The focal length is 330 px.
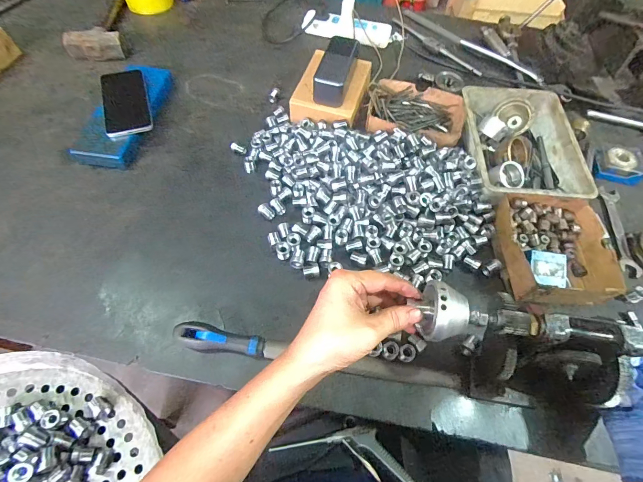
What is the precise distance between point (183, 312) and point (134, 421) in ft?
0.488

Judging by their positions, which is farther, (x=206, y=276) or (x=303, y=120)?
(x=303, y=120)

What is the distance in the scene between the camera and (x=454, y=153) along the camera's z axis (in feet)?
1.932

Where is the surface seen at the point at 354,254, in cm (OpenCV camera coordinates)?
(4.9, 2.0, 49.6)

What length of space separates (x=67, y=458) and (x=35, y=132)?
560 millimetres

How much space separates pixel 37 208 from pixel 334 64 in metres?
0.547

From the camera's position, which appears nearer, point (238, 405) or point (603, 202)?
point (238, 405)

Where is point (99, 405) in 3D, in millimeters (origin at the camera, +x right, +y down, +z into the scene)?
(-288, 214, 433)

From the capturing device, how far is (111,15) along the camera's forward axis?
83.2 centimetres

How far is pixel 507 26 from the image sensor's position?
81.7 centimetres

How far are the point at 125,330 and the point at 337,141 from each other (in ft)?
1.374

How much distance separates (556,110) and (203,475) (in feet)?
2.452

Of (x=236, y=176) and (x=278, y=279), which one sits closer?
(x=278, y=279)

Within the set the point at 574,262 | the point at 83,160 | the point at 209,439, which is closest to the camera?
the point at 209,439

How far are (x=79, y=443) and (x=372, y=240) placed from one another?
0.457 m

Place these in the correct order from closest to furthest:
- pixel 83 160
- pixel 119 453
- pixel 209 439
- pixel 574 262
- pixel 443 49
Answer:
pixel 209 439
pixel 119 453
pixel 574 262
pixel 83 160
pixel 443 49

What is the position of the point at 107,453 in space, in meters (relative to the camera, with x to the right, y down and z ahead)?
(-0.264, 0.263, 0.412)

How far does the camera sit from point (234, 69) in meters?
0.732

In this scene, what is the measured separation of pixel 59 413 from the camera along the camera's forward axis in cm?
42.5

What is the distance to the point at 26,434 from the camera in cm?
39.7

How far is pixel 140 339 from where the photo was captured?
433 mm

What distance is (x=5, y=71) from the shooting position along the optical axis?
0.692 m

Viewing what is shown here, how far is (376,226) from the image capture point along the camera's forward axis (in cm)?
52.0
